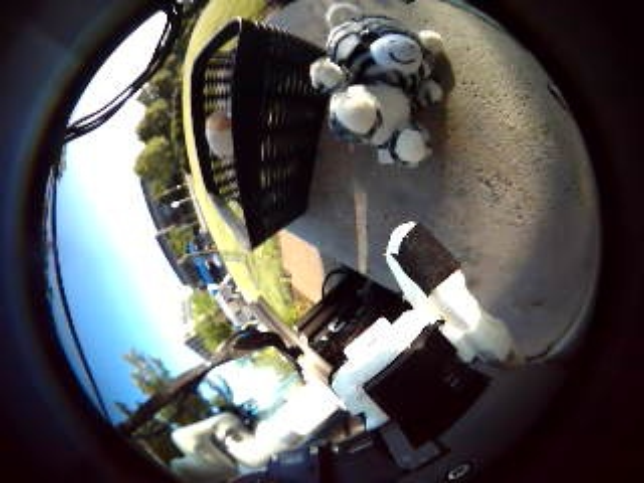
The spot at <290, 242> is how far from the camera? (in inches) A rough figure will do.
Its depth is about 64in.
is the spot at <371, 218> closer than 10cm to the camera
No
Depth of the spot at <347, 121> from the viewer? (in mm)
Somewhere near 90mm.
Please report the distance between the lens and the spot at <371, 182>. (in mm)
Depth: 202mm.
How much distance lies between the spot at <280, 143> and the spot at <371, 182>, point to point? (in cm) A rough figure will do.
Roughly 13cm.
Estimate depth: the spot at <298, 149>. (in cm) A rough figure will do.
About 20cm.
